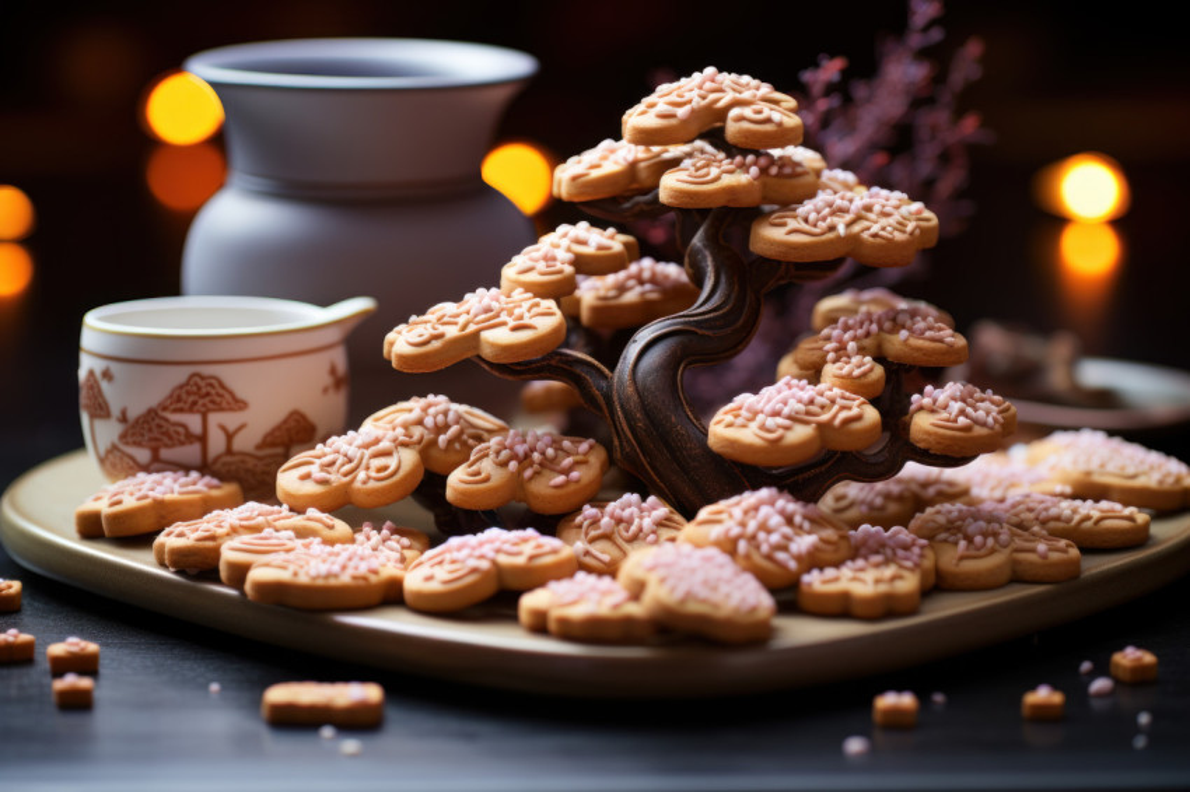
What distance separates the pink icing cookie at 847,228 from the camera?
1: 77.7 centimetres
2: 111.2 centimetres
Answer:
1
What distance separates the large white vase from the camera?
1: 293.1 centimetres
2: 91.1 centimetres
3: 163.4 centimetres
Answer:
2
What distance separates the decorated cookie at 238,522 from the camera?
1: 42.0 centimetres
2: 144.5 centimetres
3: 77.9 centimetres
Answer:
3
What distance separates the vase rim from the camera?
1: 98.6 centimetres
2: 153.1 centimetres
Answer:
1
What distance separates the bonsai tree from the camera?
1: 162.3 centimetres
2: 19.8 centimetres
3: 39.9 centimetres
4: 80.5 centimetres
Answer:
4
What distance separates the surface at 867,211 from the camera?
1: 78.7 centimetres
2: 40.6 centimetres
Answer:
1
Distance of the surface at 1075,529 from the lens?
1: 80.0 centimetres
2: 163.5 centimetres
3: 334.2 centimetres
4: 39.2 centimetres
Answer:
1
What's the straight distance from the surface at 291,519 over to the pink icing cookie at 847,228?
1: 31.3 centimetres
2: 20.5 centimetres
Answer:
2
